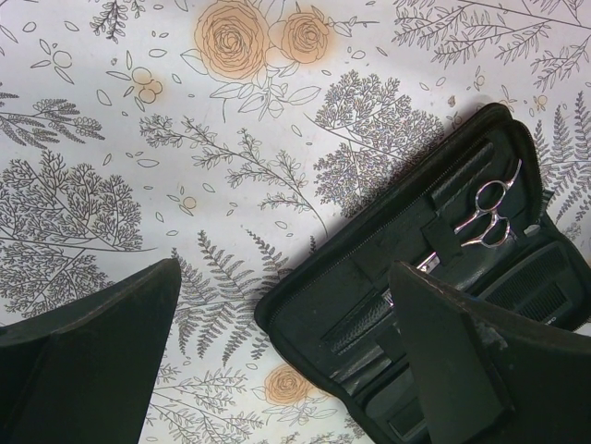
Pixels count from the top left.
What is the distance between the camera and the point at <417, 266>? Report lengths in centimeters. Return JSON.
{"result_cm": 25.4}

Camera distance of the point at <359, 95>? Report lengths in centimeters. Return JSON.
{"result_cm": 22.0}

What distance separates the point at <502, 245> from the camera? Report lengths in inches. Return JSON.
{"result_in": 10.7}

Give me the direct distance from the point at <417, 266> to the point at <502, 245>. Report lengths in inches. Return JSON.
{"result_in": 3.0}

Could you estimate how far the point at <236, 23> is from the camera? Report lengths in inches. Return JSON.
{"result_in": 7.5}

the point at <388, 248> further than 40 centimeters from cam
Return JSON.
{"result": false}

